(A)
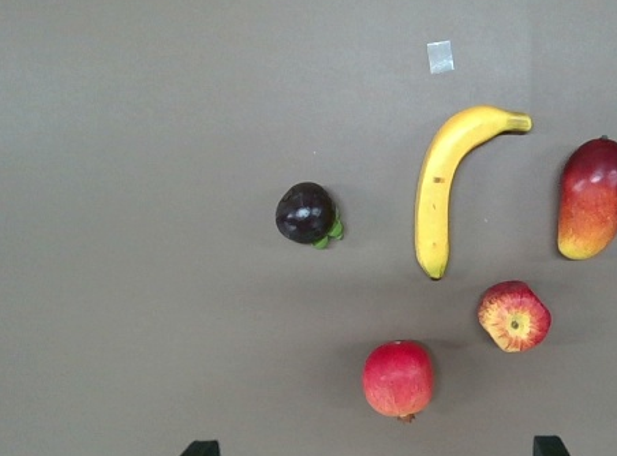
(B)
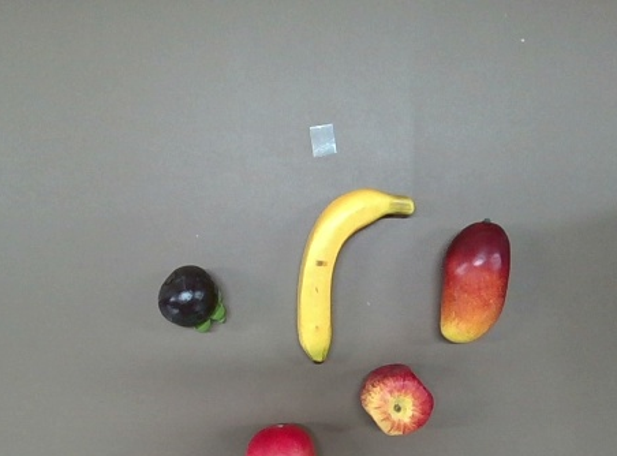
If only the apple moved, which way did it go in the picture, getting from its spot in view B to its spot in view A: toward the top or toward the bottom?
toward the top
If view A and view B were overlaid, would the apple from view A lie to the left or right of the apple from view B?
right
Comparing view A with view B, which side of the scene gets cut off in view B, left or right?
left
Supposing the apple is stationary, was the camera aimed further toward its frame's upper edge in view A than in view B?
no
